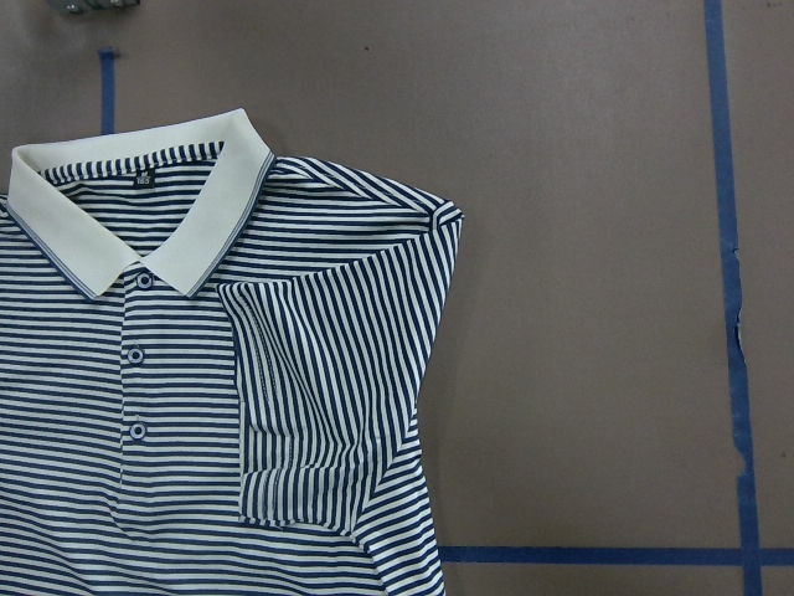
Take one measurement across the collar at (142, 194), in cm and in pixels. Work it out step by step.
Physical span ≈ 10.1 cm
Opposite edges: (132, 131), (156, 275)
Span in pixels = √((156 − 132)² + (275 − 131)²) = 146 px
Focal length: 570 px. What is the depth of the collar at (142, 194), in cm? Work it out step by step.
Distance from the camera = focal length × physical span / span in pixels = 570 × 10.1 / 146 = 39.4 cm
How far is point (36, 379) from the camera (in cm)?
39.1
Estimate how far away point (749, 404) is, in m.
0.332
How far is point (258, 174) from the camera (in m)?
0.369
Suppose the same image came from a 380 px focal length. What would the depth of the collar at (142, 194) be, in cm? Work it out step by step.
Distance from the camera = focal length × physical span / span in pixels = 380 × 10.1 / 146 = 26.3 cm
